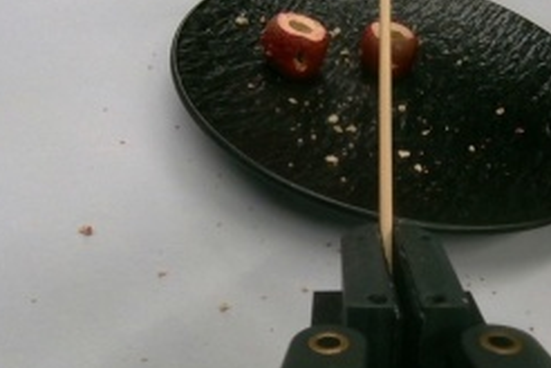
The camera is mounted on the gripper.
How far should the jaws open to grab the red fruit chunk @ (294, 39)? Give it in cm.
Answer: Width-wise, the red fruit chunk @ (294, 39) comes in at 2.9 cm.
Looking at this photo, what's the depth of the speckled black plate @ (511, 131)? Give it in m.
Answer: The camera sees the speckled black plate @ (511, 131) at a depth of 0.225 m.
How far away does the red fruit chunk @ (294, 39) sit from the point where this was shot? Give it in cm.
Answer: Along the camera's viewing axis, the red fruit chunk @ (294, 39) is 21.2 cm out.
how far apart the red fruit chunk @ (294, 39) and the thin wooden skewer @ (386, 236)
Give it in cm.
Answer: The 3D distance between the red fruit chunk @ (294, 39) and the thin wooden skewer @ (386, 236) comes to 14.3 cm.
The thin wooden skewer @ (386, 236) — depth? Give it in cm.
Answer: The camera sees the thin wooden skewer @ (386, 236) at a depth of 10.2 cm.
